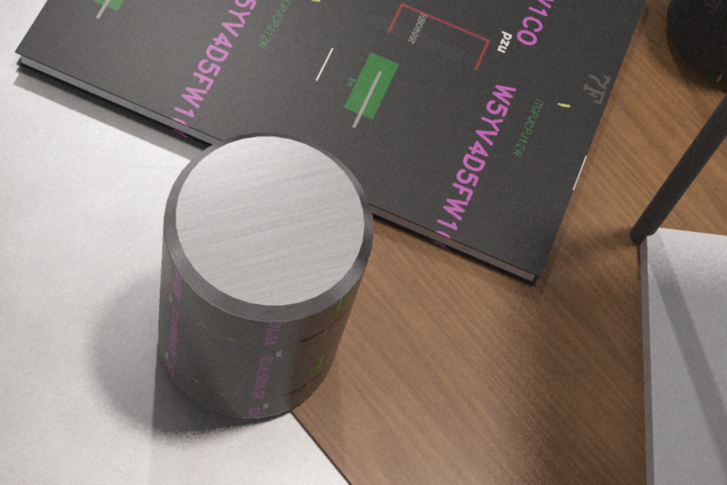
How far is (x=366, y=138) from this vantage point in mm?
644

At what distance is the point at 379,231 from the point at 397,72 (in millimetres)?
77

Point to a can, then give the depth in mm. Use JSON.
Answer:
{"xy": [260, 271], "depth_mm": 500}

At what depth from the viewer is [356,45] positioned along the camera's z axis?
2.182 ft

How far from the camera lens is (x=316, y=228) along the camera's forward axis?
20.08 inches

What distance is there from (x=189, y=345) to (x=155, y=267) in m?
0.084

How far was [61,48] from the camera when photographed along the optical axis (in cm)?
64.2

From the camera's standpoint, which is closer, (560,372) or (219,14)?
(560,372)

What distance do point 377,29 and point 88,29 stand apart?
131mm

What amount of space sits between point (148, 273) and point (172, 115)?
0.235ft

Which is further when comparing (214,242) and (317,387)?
(317,387)

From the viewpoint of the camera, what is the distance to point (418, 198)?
63.5cm

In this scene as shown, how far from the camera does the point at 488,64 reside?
0.671 m

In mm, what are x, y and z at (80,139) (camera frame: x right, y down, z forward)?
(-124, -45, 638)

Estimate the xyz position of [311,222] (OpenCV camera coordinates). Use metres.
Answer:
(-0.018, -0.007, 0.511)

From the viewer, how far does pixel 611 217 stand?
2.157 feet

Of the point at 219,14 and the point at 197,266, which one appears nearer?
the point at 197,266

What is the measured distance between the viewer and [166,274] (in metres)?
0.520
